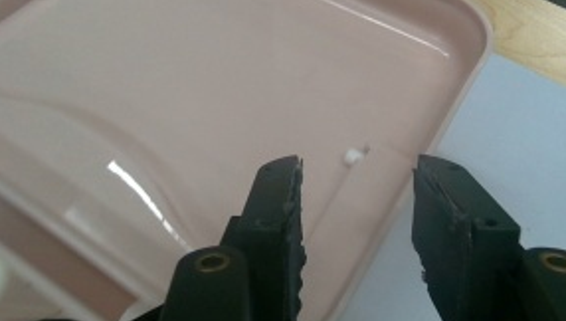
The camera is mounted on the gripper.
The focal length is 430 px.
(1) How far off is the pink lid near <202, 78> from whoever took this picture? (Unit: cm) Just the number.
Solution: 18.4
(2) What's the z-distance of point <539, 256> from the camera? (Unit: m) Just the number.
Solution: 0.066
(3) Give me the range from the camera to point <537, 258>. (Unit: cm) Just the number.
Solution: 6.6
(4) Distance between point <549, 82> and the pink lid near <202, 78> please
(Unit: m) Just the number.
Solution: 0.218
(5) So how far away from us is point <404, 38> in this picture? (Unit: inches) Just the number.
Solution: 7.2
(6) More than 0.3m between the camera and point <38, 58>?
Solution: no
